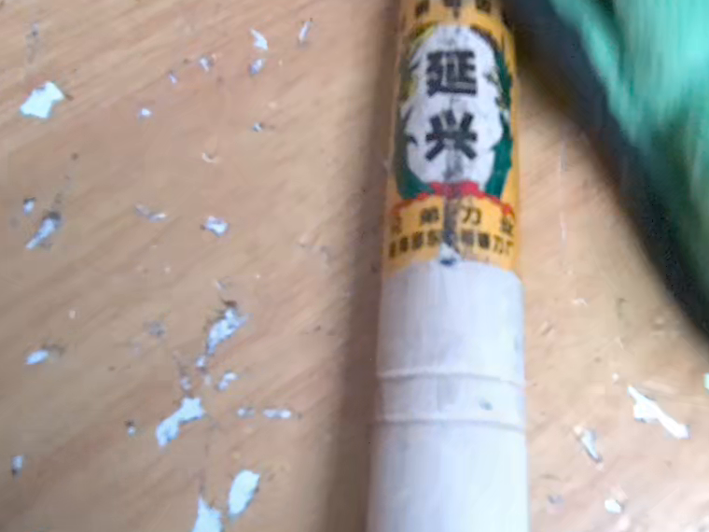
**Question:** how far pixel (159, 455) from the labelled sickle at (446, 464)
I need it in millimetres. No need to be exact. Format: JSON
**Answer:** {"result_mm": 49}

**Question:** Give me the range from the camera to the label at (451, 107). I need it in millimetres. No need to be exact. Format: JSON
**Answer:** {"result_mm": 107}

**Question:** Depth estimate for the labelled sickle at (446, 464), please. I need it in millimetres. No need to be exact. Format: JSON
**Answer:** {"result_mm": 87}

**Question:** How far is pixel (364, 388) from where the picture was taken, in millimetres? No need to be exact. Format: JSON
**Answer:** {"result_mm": 109}

